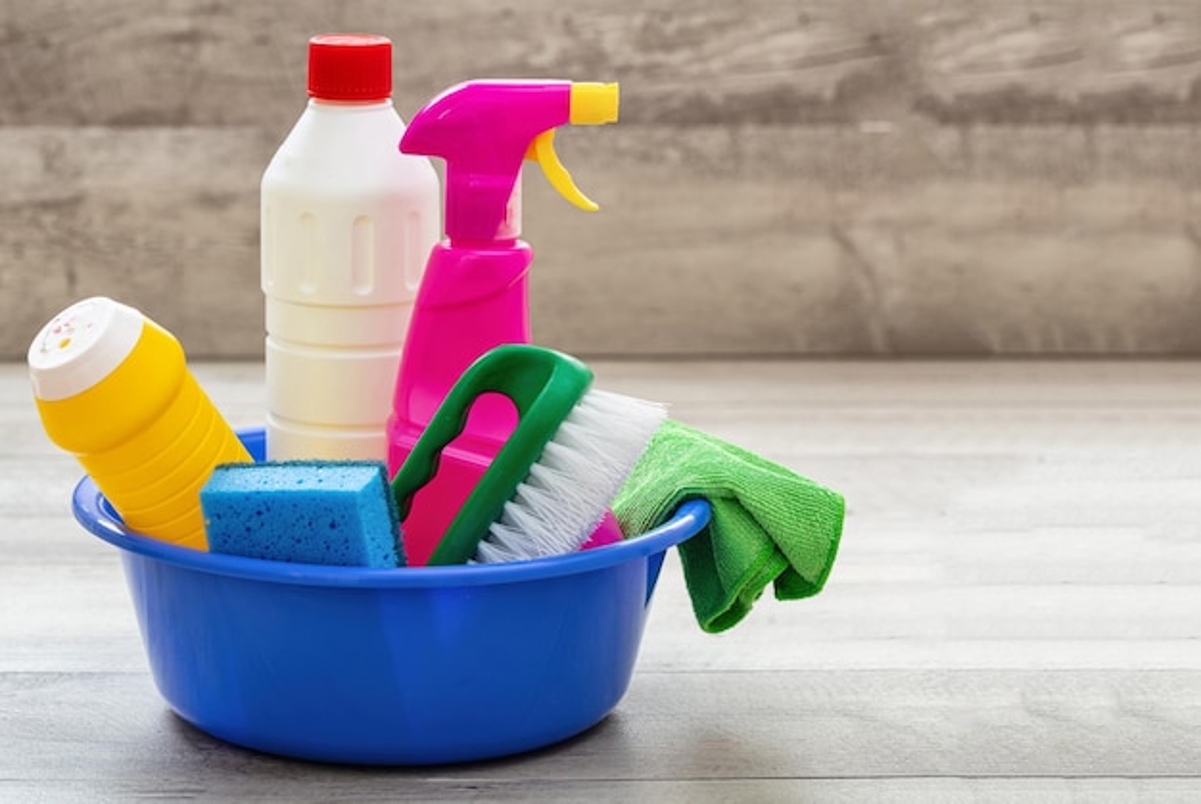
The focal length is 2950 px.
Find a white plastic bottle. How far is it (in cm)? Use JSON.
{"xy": [342, 258], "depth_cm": 148.4}
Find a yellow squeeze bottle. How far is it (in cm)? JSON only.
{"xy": [131, 415], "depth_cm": 135.6}
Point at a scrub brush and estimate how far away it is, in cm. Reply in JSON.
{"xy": [532, 457], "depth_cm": 135.2}
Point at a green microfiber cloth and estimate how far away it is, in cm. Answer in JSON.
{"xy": [739, 522], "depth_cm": 144.8}
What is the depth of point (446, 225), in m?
1.473
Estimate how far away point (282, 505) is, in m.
1.331
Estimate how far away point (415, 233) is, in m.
1.499
